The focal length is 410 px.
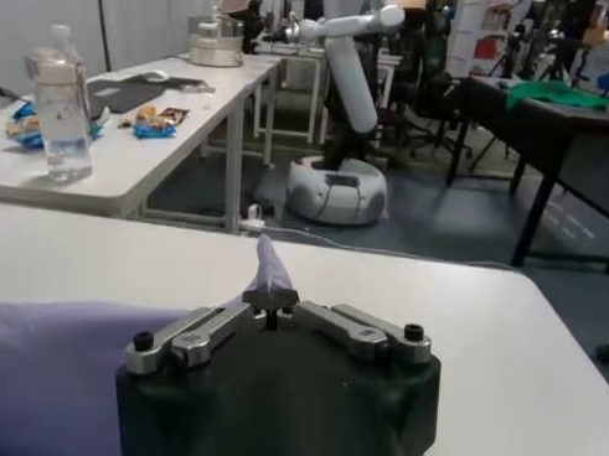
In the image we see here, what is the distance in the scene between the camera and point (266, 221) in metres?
2.28

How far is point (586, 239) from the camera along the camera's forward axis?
2.44 meters

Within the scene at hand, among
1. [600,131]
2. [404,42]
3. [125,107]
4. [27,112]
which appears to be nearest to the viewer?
[27,112]

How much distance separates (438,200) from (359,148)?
0.70 meters

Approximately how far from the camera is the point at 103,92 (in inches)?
48.43

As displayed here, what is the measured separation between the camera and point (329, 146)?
245.2 centimetres

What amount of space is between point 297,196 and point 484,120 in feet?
4.00

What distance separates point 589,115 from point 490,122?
2.057 feet

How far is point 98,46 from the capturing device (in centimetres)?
273.1

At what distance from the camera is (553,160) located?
188.0 cm

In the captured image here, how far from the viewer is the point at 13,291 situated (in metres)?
0.41

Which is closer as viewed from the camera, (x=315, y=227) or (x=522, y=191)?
(x=315, y=227)

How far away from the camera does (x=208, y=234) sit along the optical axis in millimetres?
559

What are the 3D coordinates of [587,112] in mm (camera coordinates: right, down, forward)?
(1261, -517, 1909)

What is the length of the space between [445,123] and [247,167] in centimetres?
192.4

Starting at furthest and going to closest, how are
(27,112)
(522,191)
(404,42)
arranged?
1. (404,42)
2. (522,191)
3. (27,112)

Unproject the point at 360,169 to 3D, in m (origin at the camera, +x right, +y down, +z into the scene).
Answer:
(0.320, -0.342, 2.422)

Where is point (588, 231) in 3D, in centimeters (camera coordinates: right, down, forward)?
(170.9, 2.0, 256.9)

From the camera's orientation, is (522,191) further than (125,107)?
Yes

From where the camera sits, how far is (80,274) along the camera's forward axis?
452 mm

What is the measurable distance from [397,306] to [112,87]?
1.26 meters

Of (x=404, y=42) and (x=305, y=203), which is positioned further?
(x=404, y=42)

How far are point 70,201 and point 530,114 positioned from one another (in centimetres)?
206.7
